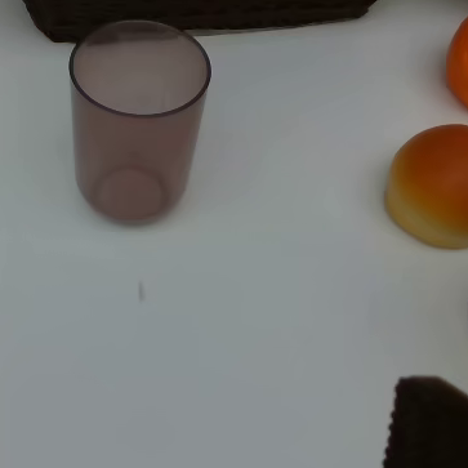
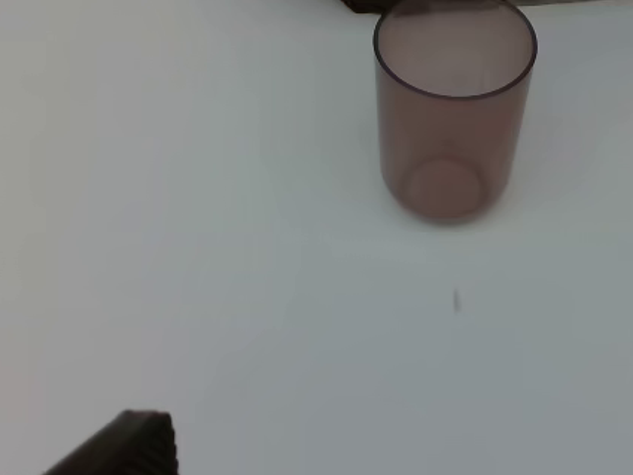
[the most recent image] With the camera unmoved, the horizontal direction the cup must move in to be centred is left.
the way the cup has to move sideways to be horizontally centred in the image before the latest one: right.
